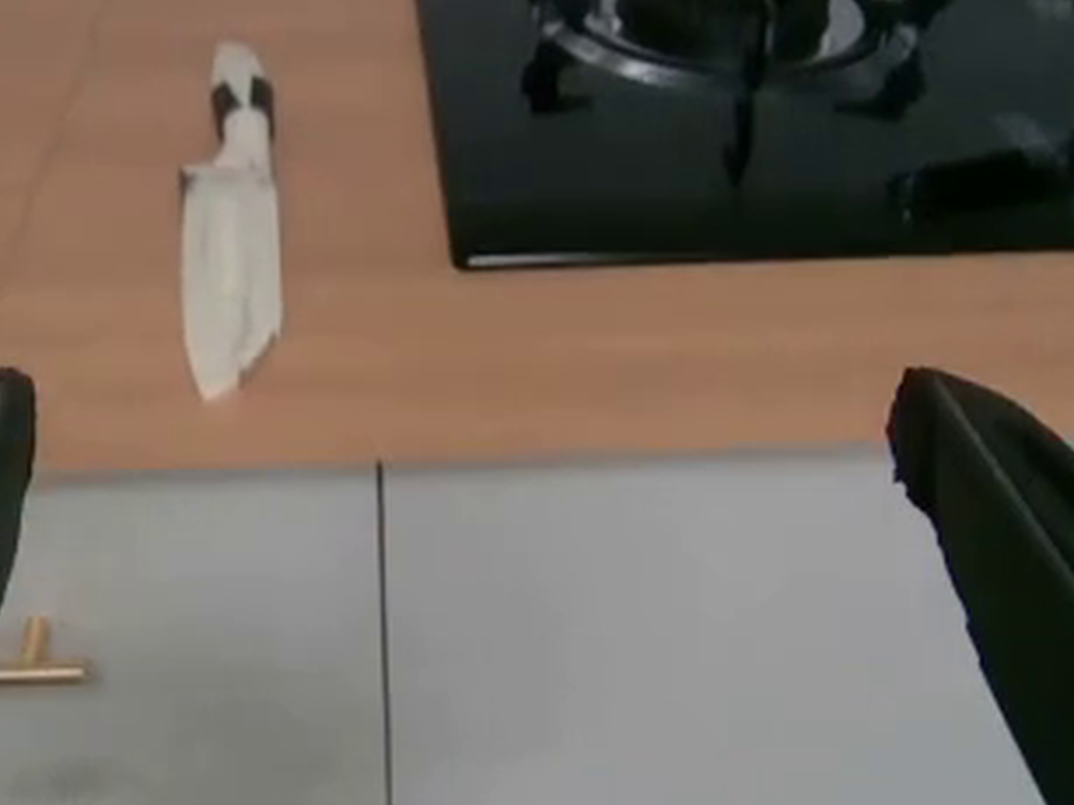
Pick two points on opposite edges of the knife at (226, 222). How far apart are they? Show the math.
True size ≈ 4.2 cm
Edges: (183, 222), (278, 222)
Apparent size = 278 - 183 = 95 px
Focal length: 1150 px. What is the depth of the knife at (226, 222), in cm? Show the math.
Depth = focal length · true size / apparent size = 1150 · 4.2 / 95 = 50.8 cm
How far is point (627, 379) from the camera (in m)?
0.44
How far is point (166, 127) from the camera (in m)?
0.57
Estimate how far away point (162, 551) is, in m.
0.50
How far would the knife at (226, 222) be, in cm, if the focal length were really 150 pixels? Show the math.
Depth = focal length · true size / apparent size = 150 · 4.2 / 95 = 6.6 cm
